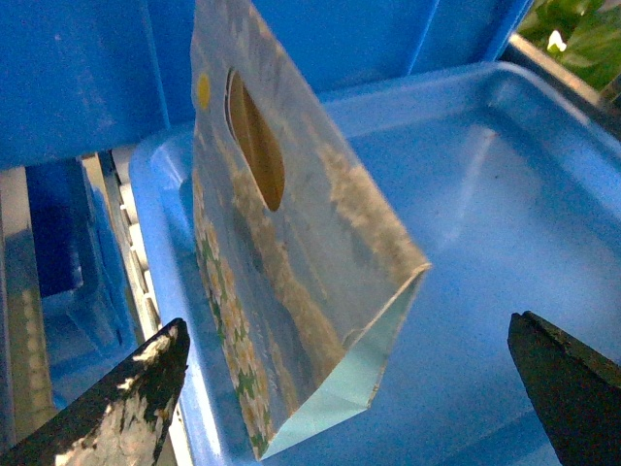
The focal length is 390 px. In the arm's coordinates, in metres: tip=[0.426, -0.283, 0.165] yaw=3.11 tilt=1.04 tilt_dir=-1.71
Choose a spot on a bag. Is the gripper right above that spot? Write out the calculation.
Bag: pixel (311, 264)
Spot straight below the gripper: (354, 329)
Gap right in the picture ~ -0.012 m
Gap up in the picture ~ 0.012 m
Picture right, in the arm's axes = (cos(yaw), sin(yaw)) = (cos(3.11), sin(3.11)) = (-1.000, 0.032)
Picture up, in the arm's axes = (-sin(yaw), cos(yaw)) = (-0.032, -1.000)
Move = gap right * picture right + gap up * picture up = -0.012 * (-1.000, 0.032) + 0.012 * (-0.032, -1.000) = (0.012, -0.012) m
Target = tip + move = (0.426, -0.283) + (0.012, -0.012) = (0.438, -0.295) m
Distance to move = sqrt(0.012**2 + (-0.012)**2) = 0.017 m
Lined up (within 0.02 m)? 0.017 < 0.02, so yes
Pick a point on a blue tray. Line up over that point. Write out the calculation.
Blue tray: pixel (501, 179)
Spot straight below the gripper: (354, 329)
Gap right in the picture ~ 0.161 m
Gap up in the picture ~ 0.160 m
Picture right, in the arm's axes = (cos(yaw), sin(yaw)) = (cos(3.11), sin(3.11)) = (-1.000, 0.032)
Picture up, in the arm's axes = (-sin(yaw), cos(yaw)) = (-0.032, -1.000)
Move = gap right * picture right + gap up * picture up = 0.161 * (-1.000, 0.032) + 0.160 * (-0.032, -1.000) = (-0.166, -0.155) m
Target = tip + move = (0.426, -0.283) + (-0.166, -0.155) = (0.260, -0.438) m
Distance to move = sqrt((-0.166)**2 + (-0.155)**2) = 0.227 m
Lined up before the move (within 0.02 m)? 0.227 >= 0.02, so no
